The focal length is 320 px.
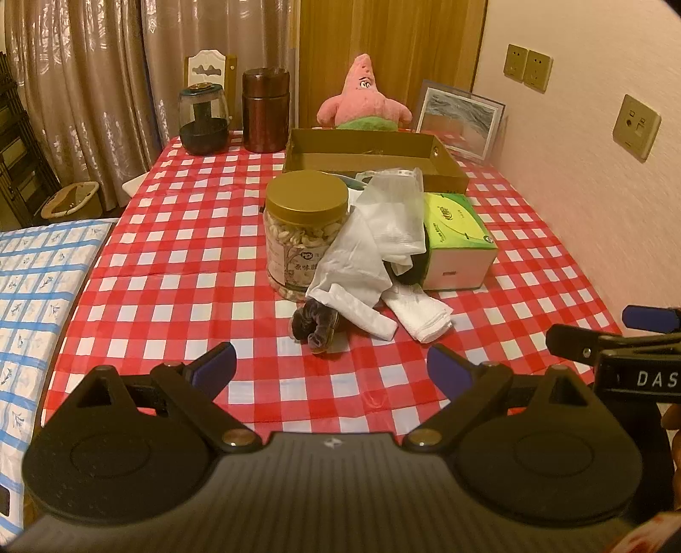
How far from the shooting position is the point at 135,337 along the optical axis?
1.108 ft

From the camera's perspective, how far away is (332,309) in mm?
332

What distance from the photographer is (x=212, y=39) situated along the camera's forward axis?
120.5 cm

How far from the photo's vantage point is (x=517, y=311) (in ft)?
1.295

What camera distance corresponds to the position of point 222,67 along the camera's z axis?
100.4 cm

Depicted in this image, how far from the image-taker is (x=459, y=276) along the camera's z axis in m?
0.398

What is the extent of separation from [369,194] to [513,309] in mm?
259

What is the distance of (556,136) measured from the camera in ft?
1.617

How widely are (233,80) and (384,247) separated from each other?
1088mm

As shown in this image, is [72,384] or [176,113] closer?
[72,384]

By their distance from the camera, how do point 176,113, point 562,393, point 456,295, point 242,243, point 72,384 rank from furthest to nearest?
point 176,113, point 242,243, point 456,295, point 72,384, point 562,393

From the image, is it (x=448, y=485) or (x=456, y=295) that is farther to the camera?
(x=456, y=295)

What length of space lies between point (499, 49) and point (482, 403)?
2.955 feet

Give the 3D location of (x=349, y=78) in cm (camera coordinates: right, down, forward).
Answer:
(4.4, -48.1, 69.6)

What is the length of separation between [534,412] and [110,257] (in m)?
0.556

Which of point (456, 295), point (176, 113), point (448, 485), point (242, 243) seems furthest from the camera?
point (176, 113)

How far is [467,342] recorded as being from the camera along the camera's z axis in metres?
0.359

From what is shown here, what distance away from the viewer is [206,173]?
0.622 m

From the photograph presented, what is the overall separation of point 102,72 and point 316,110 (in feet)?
4.654

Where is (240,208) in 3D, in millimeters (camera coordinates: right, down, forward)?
(-161, -107, 537)

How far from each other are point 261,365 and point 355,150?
542 millimetres

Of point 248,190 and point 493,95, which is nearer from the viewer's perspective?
point 248,190

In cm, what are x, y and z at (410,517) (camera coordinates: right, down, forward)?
(1.3, 4.0, 3.9)
